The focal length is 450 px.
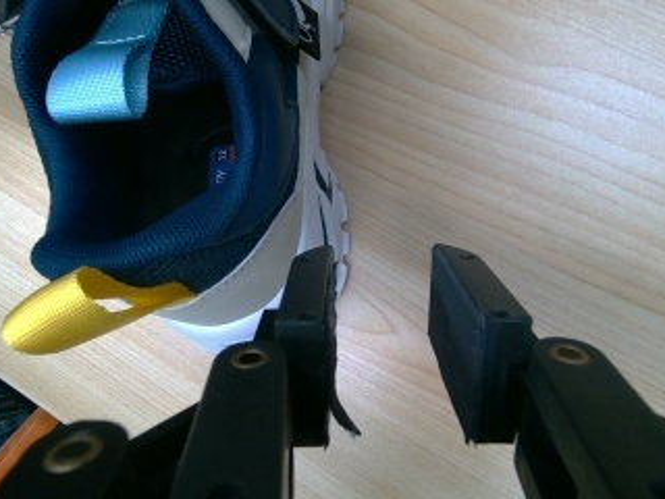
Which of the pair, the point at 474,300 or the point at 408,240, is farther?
the point at 408,240

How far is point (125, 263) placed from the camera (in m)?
0.098

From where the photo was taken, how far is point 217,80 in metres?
0.128

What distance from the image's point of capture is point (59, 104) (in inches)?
4.33

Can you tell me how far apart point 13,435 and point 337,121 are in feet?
0.915

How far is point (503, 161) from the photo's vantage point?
18.0cm

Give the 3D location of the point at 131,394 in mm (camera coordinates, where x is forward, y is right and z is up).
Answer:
(213, -94, -68)

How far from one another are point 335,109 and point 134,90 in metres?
0.099

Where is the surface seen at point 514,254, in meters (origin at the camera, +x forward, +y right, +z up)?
(0.179, 0.073, -0.002)

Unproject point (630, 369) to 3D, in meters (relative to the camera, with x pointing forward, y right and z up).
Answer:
(0.169, 0.115, -0.046)

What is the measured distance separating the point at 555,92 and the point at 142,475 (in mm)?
187

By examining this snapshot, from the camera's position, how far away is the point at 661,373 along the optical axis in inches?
6.56

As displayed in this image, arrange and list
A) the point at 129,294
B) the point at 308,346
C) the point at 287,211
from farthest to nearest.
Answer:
the point at 287,211
the point at 129,294
the point at 308,346

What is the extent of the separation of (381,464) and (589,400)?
14.8cm

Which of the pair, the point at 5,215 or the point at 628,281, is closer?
the point at 628,281

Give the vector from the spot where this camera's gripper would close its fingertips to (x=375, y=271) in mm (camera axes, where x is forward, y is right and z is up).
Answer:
(78, 6, -3)

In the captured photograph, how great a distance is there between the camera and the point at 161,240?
0.322 ft

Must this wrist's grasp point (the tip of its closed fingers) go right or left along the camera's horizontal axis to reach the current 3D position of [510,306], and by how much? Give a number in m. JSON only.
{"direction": "right", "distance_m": 0.018}

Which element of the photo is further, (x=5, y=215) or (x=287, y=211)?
(x=5, y=215)

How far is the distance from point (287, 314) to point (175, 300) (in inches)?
1.86

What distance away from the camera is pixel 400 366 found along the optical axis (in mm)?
188

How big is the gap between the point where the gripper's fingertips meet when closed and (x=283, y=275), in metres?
0.049

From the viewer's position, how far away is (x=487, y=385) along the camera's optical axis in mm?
76

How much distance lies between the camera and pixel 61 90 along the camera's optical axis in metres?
0.110

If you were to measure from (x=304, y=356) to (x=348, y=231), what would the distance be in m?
0.120

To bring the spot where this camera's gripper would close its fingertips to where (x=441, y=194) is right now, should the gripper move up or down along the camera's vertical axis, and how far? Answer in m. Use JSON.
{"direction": "up", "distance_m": 0.029}

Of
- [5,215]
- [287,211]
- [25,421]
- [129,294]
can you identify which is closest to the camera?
[129,294]
